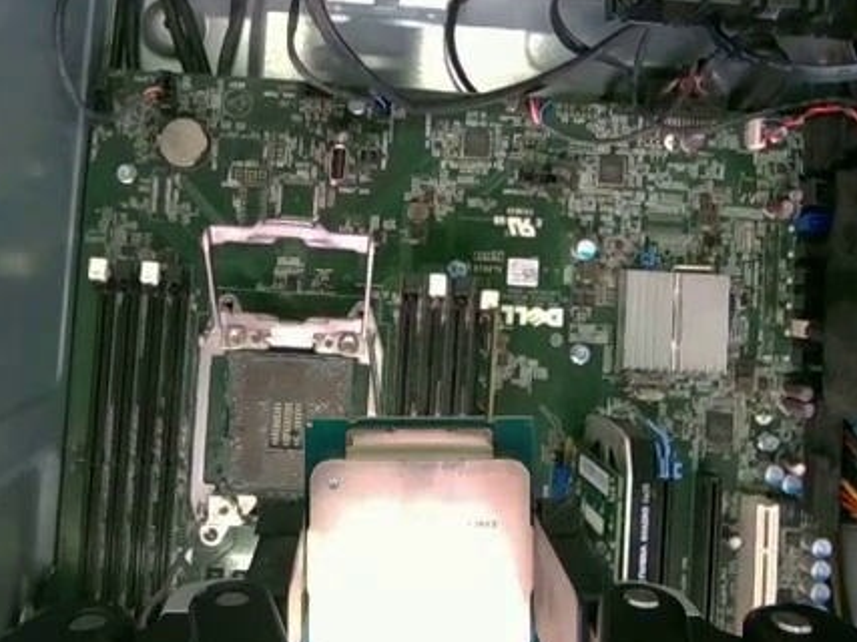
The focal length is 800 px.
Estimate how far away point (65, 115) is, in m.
0.31
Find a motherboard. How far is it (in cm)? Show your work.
Position in the image: (304, 255)
Opposite edges: (74, 337), (793, 381)
Apparent span = √((793 - 74)² + (381 - 337)²) = 720 px
Real span ≈ 30.2 cm
Depth = focal length · real span / apparent span = 800 · 30.2 / 720 = 33.6 cm
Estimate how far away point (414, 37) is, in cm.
35.5
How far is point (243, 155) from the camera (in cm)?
33.5
